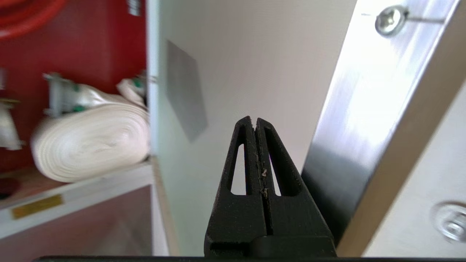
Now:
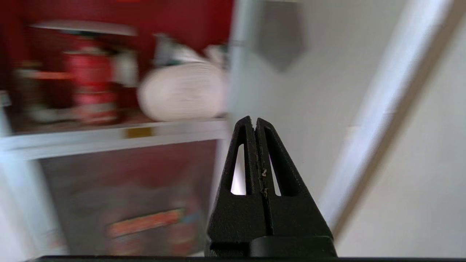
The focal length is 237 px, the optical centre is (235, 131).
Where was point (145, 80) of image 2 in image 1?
[37, 136]
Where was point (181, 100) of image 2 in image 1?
[94, 151]
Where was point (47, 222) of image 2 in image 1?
out of view
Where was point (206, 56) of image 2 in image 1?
[119, 94]
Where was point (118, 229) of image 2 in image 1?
out of view
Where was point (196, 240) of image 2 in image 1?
out of view
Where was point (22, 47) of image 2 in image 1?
out of view
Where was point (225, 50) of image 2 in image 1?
[143, 85]
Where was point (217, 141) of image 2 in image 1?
[147, 187]
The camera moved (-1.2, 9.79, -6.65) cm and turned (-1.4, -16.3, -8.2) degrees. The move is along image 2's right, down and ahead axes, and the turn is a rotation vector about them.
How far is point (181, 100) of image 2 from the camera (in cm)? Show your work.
Match in image 1: (94, 151)
Lens distortion: small
Without the rotation = (94, 151) rotated by (1.4, 16.3, 8.2) degrees = (173, 130)
Parallax in y = 130 - 100 = 30 px
Pixels from centre = 130 - 131 = -1 px
Depth = (focal length * move down - pixels from centre * move ahead) / parallax = (237 * 9.79 - (-1) * (-6.65)) / 30 = (2320.23 - 6.65) / 30 = 2313.58 / 30 = 77.1 cm
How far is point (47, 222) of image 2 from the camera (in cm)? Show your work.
Match in image 1: out of view, so can't triangulate
Depth ≈ 74.7 cm
